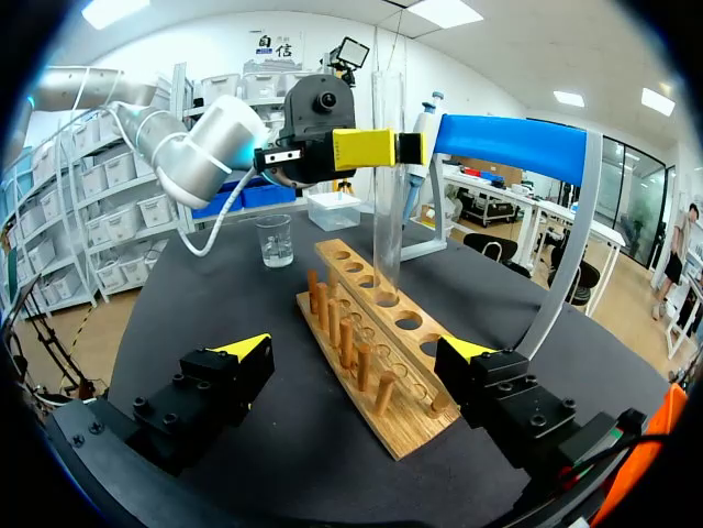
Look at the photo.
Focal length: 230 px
1. The surface at (514, 94) to the surface at (378, 171), how far?
A: 2780 mm
B: 5547 mm
C: 1393 mm
D: 11070 mm
B
2. Compute the depth of the surface at (366, 316) in camera coordinates.
A: 279 mm
B: 866 mm
C: 491 mm
D: 1526 mm
A
3. I want to know how far the surface at (282, 96) is from the surface at (232, 237).
A: 1519 mm
B: 2719 mm
A
4. What is the direct line distance between the surface at (234, 220) and the surface at (370, 270)?
A: 3673 mm
B: 2045 mm
B
5. I'd like the distance from the camera to the surface at (232, 237).
A: 374 mm
B: 263 mm
C: 185 mm
D: 531 mm
D
6. Please tell me the depth of the surface at (234, 220) as seen from the camera.
A: 914 mm
B: 1902 mm
B
